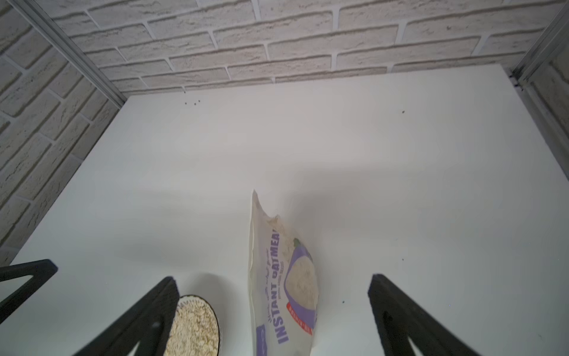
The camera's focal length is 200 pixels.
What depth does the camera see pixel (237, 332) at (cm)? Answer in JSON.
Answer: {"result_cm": 27.4}
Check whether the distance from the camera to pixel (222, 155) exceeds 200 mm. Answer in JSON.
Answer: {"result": true}
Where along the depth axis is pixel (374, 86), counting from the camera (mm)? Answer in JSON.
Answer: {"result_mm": 432}
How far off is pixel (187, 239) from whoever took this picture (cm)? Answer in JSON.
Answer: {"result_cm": 35.8}
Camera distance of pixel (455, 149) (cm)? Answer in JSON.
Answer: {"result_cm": 31.8}
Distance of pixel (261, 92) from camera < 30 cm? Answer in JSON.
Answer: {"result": false}
